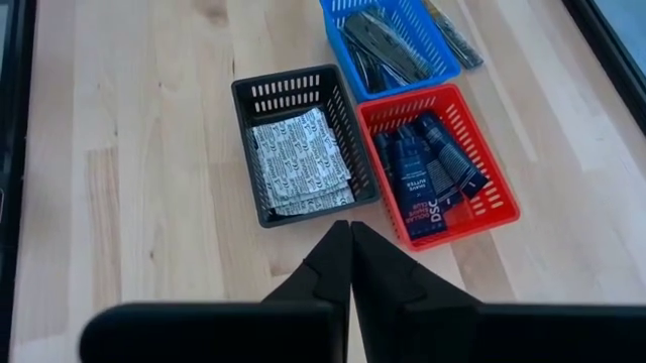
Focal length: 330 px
**Question:** If this photo were mirrored left to right, would the part of the blue basket at (x=420, y=21) end up on the right half?
(A) no (B) yes
**Answer:** (A) no

**Question:** If the arm reached for the image centre instead of the blue basket at (x=420, y=21), which way would it need to shift to reach the blue basket at (x=420, y=21), left or right?
(A) left (B) right
**Answer:** (B) right

**Question:** Is it true that the red basket at (x=490, y=211) is anywhere but the left half of the image?
(A) no (B) yes
**Answer:** (B) yes

